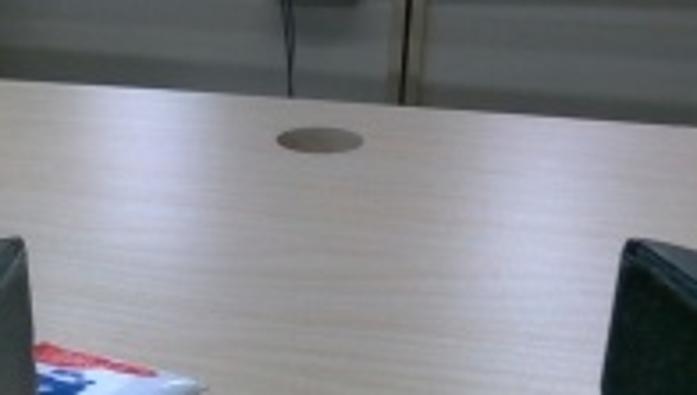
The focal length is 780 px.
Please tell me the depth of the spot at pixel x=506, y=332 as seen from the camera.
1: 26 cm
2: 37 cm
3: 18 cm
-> 1
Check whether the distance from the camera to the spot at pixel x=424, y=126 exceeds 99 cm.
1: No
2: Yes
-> 1
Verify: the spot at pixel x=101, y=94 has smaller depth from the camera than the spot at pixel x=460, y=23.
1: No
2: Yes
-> 2
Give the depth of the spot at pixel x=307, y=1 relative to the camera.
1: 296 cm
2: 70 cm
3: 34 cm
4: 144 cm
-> 4
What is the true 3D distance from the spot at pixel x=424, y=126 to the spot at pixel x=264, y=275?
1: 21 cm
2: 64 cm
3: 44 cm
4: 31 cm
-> 1
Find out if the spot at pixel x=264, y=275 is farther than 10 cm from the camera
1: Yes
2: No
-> 1
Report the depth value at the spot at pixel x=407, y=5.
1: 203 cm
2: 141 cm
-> 2
